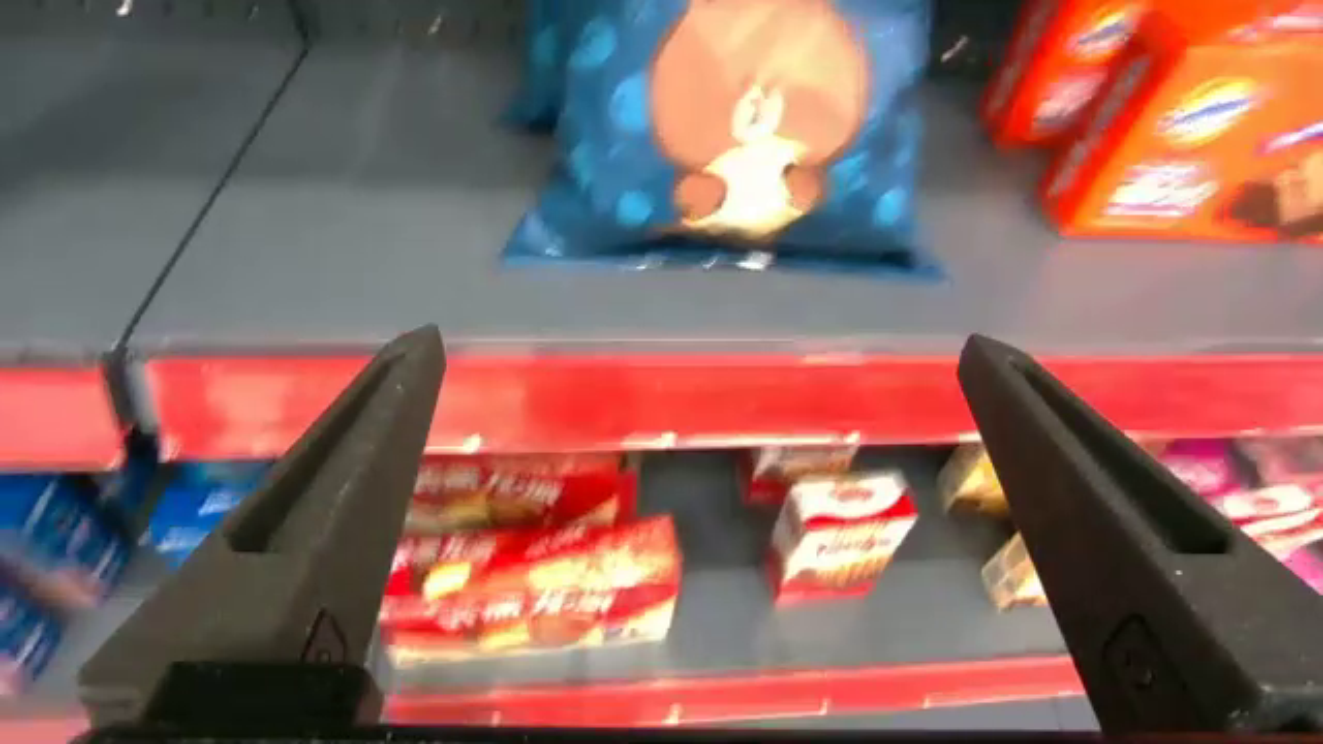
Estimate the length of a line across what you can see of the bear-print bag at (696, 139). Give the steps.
Real span ~ 15.0 cm
Opposite edges: (559, 139), (918, 139)
Span in pixels = 918 - 559 = 359 px
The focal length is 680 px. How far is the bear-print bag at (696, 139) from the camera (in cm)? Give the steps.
Distance = focal length * real span / span in pixels = 680 * 15.0 / 359 = 28.4 cm
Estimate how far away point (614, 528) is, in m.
0.532
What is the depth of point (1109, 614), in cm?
8.2
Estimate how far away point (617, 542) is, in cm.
52.1
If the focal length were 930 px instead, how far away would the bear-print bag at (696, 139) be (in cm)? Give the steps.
Distance = focal length * real span / span in pixels = 930 * 15.0 / 359 = 38.9 cm
